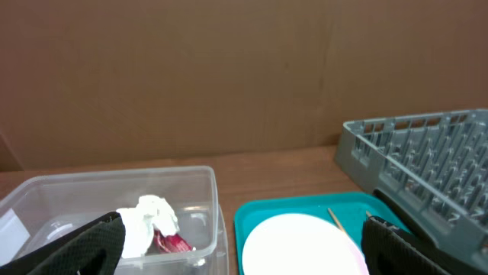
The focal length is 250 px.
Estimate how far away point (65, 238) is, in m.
0.070
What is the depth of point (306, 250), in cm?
40.8
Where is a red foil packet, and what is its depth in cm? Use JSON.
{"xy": [170, 244], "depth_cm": 39.4}
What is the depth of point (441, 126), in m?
0.693
